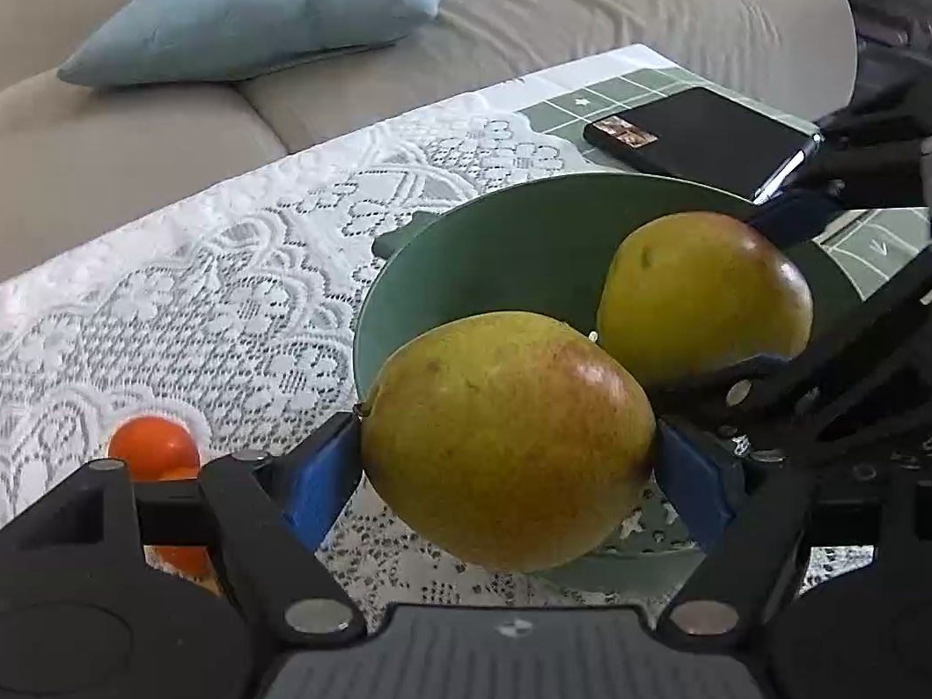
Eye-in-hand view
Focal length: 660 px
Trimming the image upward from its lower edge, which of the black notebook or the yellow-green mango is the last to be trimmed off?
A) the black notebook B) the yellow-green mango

A) the black notebook

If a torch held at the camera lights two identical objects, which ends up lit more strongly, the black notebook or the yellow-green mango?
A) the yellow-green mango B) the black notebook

A) the yellow-green mango

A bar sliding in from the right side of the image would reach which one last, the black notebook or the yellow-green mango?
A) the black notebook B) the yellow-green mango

B) the yellow-green mango

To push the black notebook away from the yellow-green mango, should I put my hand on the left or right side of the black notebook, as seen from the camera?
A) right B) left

B) left

